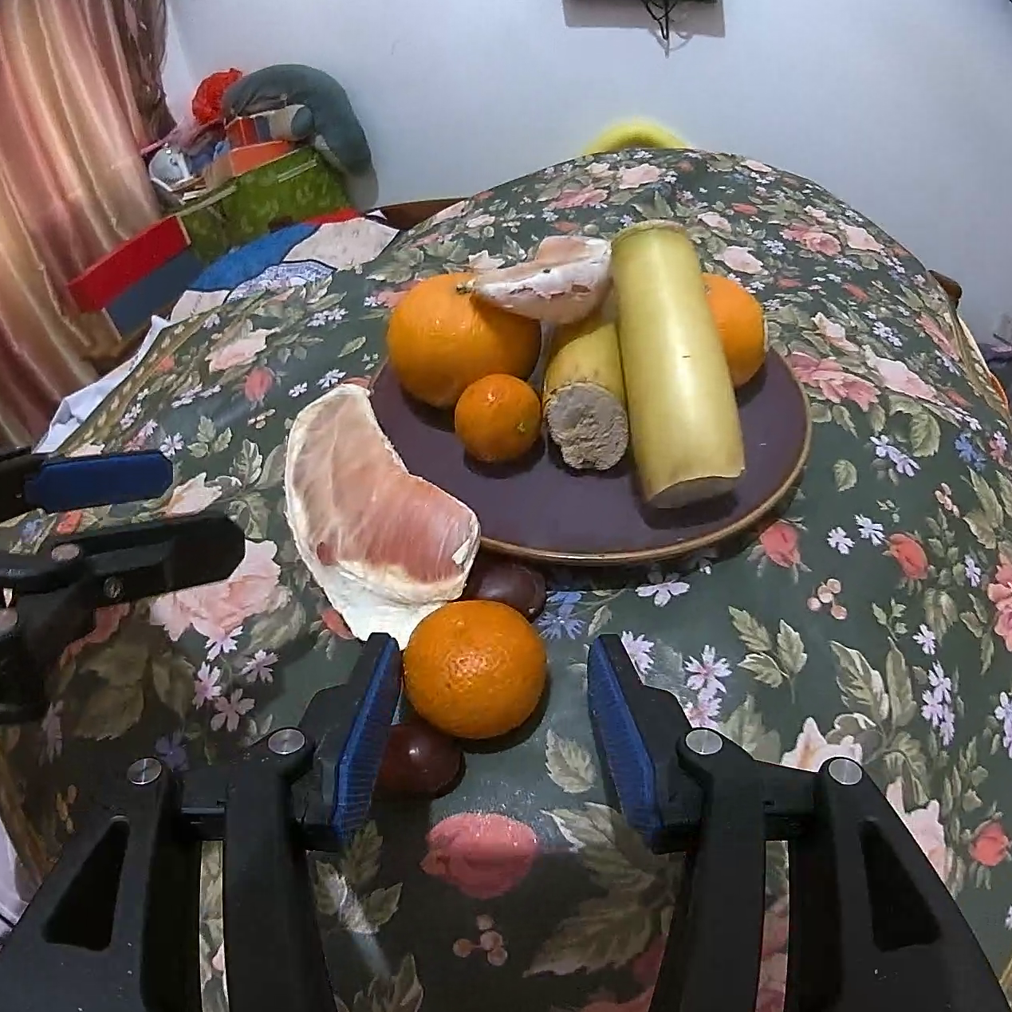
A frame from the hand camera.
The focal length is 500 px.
**If the large peeled pomelo segment were picked up and set down at the dark round plate @ [785, 423], which way would it have moved across the image: left or right?**
right

**Getting the dark round plate @ [785, 423] to the small tangerine means moving it which way on screen, right or left?**
left

**Would the robot find the small tangerine narrow enough for its fingers, which open to 2 centimetres?**
nope

